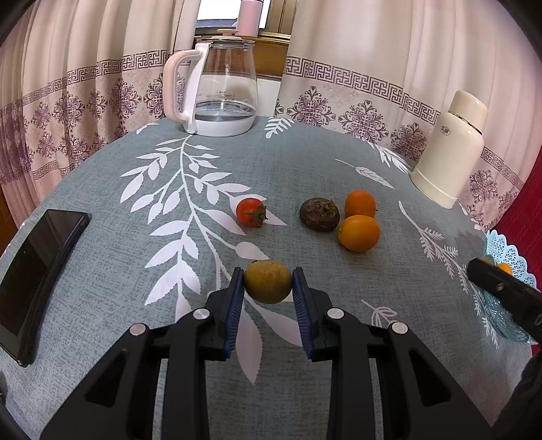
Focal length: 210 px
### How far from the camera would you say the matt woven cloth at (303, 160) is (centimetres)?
32.1 centimetres.

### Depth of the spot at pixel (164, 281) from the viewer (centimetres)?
13.8 centimetres.

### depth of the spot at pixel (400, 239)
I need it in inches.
8.8 inches.

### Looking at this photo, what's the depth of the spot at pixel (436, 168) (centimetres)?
32.1 centimetres.

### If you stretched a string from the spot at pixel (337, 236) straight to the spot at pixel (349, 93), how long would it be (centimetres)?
45.7 centimetres.

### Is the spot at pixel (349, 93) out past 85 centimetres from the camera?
No.

